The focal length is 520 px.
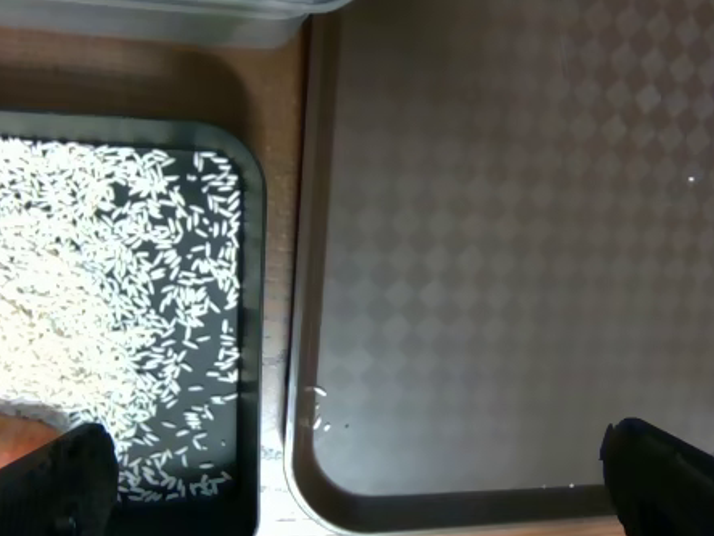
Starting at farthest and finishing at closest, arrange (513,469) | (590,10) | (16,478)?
1. (513,469)
2. (590,10)
3. (16,478)

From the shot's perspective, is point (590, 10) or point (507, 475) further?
point (507, 475)

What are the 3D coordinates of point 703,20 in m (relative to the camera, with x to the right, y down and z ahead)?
(0.180, -0.128, 0.267)

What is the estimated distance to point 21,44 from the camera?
20.6 centimetres

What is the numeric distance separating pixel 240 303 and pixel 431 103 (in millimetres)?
129

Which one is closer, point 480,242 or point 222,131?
point 222,131

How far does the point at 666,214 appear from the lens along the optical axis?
0.926 feet

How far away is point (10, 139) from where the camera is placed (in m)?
0.209

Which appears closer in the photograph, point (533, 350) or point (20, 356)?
point (20, 356)

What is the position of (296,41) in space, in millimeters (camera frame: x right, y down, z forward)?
(-26, -99, 227)

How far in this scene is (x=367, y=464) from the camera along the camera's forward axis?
0.271 metres

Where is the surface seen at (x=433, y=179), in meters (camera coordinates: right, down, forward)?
(0.037, -0.043, 0.251)

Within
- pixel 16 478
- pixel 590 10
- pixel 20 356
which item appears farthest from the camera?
pixel 590 10

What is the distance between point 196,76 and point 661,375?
29.5cm

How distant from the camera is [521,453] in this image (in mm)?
290

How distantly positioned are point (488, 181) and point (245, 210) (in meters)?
0.118

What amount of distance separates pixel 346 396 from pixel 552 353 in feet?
0.375

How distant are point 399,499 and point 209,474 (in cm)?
10.0

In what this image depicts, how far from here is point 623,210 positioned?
10.87 inches

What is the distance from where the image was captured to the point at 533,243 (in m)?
0.268

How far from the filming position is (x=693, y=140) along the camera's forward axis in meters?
0.278

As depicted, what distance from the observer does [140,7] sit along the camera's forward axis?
0.208 m

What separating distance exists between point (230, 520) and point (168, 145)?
17.7 cm
